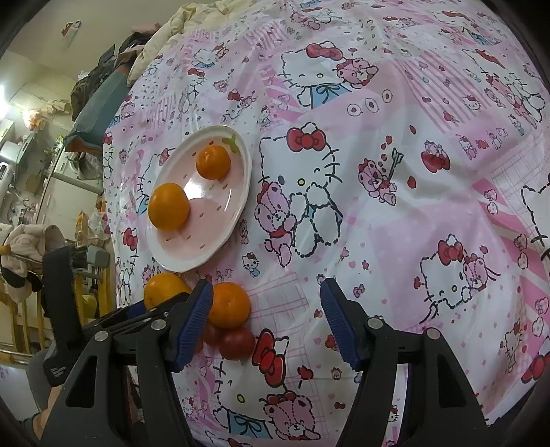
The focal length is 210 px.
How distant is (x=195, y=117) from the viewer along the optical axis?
30.9 cm

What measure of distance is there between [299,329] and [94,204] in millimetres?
2884

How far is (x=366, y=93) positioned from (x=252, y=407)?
12.74 inches

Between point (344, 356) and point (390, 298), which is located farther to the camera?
point (390, 298)

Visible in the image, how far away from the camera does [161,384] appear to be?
0.04 m

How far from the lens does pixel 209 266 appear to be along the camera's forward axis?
9.16 inches

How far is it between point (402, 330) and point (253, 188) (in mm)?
189

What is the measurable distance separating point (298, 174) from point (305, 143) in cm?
3.5

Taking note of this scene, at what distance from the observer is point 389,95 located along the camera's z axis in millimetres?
154

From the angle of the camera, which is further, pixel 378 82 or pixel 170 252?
pixel 170 252

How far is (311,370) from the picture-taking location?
13.1cm

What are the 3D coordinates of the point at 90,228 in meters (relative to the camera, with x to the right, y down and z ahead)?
(-1.688, -0.007, 1.514)

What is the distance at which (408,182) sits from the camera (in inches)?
5.74

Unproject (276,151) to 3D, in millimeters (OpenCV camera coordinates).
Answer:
(10, -81, 212)

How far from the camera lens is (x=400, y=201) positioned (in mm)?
147

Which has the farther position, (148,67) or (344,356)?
(148,67)

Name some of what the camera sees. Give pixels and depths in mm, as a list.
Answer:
- tangerine [229,304]: 179 mm
- plate [186,258]: 241 mm
- pink cartoon-print cloth [378,172]: 165 mm

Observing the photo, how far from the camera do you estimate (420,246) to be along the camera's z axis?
0.415 ft
